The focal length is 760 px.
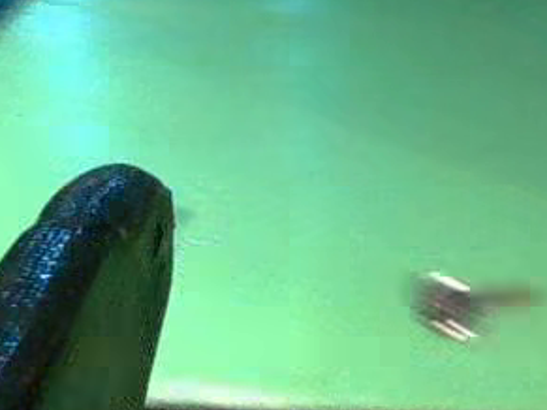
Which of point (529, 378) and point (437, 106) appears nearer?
point (529, 378)

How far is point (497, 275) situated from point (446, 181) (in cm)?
6.4

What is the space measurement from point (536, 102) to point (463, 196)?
0.099 m

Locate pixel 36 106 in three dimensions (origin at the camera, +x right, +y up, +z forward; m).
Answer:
(-0.127, 0.054, 0.422)

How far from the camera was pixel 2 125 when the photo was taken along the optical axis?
1.344ft

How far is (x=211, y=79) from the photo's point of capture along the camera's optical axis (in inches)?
17.17

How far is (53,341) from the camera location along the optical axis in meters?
0.066

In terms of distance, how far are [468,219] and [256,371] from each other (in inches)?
4.77

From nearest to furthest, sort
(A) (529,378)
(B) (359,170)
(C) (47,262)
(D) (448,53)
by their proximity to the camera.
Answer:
(C) (47,262) → (A) (529,378) → (B) (359,170) → (D) (448,53)

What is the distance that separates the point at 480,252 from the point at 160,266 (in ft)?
0.812

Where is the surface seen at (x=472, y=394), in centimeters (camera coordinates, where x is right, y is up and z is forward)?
(7.3, -6.9, 27.3)

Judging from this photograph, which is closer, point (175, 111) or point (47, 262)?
point (47, 262)

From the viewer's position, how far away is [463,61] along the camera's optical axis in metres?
0.447

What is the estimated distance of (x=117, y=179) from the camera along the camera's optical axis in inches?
3.64

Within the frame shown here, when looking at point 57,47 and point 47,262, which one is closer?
point 47,262

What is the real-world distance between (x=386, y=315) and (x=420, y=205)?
0.067m

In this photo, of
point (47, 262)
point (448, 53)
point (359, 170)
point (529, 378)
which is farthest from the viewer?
point (448, 53)

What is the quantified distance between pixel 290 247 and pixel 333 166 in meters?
0.060

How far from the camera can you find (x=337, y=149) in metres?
0.383

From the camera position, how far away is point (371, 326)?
0.980ft

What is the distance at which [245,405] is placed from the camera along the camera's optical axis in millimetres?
278

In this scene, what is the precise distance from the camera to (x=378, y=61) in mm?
448

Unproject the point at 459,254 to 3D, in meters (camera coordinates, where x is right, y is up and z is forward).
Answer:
(0.081, -0.022, 0.323)
